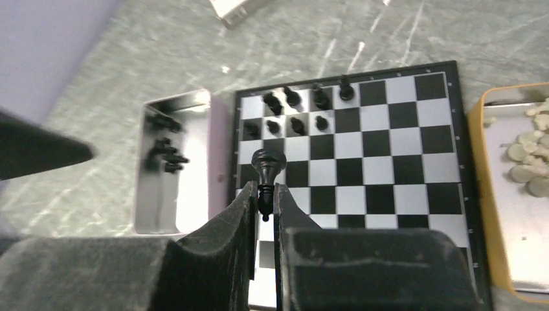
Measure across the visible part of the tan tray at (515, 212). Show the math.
True size: about 19.5 cm
Edge pixels: (508, 87), (508, 290)
Apparent size = 290 - 87 = 203 px
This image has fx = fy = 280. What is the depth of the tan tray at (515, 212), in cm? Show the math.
Depth = focal length * true size / apparent size = 280 * 19.5 / 203 = 26.9 cm
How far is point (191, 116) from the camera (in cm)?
43.8
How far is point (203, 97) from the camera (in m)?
0.404
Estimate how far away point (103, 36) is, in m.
0.565
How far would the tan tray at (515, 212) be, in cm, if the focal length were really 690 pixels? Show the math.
Depth = focal length * true size / apparent size = 690 * 19.5 / 203 = 66.3 cm
